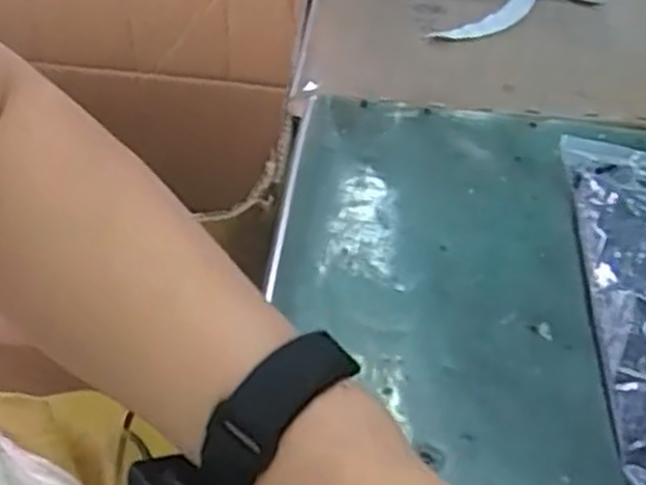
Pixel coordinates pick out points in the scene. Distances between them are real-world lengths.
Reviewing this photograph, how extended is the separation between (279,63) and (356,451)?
62.9 cm

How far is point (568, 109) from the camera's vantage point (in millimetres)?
543

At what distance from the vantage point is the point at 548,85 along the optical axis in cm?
56.2

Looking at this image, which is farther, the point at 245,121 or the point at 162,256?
the point at 245,121

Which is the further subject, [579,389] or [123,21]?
[123,21]

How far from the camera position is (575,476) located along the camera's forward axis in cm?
35.3

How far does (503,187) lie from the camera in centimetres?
48.6

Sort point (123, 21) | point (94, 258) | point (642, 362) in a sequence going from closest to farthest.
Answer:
point (94, 258)
point (642, 362)
point (123, 21)

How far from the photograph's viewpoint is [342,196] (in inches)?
18.37

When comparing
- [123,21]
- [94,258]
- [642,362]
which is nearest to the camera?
[94,258]

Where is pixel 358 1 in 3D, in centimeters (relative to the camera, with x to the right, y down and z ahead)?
(2.7, -18.1, 62.3)

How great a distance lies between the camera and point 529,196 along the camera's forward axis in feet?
1.591

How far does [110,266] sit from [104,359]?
0.125ft

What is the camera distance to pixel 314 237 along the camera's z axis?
444 mm

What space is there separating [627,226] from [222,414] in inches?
9.85

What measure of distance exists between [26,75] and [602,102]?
1.231 feet

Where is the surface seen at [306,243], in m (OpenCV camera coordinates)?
(-0.009, 0.001, 0.441)

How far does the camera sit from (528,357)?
0.401m

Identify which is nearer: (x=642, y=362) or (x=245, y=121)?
(x=642, y=362)

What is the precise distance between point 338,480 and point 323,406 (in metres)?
0.025

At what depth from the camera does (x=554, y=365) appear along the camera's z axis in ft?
1.307

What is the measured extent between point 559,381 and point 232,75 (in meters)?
0.575

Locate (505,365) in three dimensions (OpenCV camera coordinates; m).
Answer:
(0.088, 0.059, 0.395)
